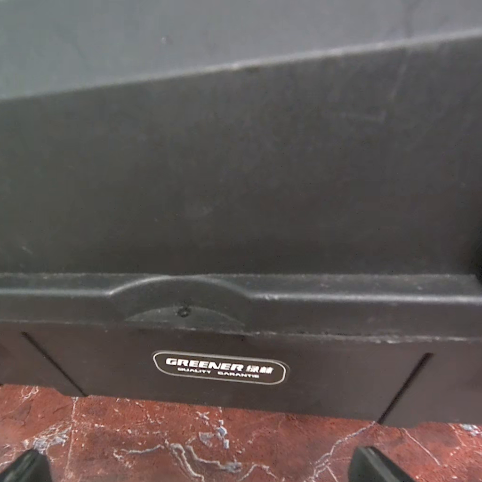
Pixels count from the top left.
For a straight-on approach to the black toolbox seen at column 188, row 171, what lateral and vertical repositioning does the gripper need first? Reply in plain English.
Depth aside, aligning with the black toolbox seen at column 188, row 171 needs a move of 2 mm to the left and 75 mm up.
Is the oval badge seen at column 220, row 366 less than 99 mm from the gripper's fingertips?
Yes
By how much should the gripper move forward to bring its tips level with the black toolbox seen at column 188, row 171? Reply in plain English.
In the gripper's forward direction, the gap from the tips to the black toolbox seen at column 188, row 171 measures 19 mm.
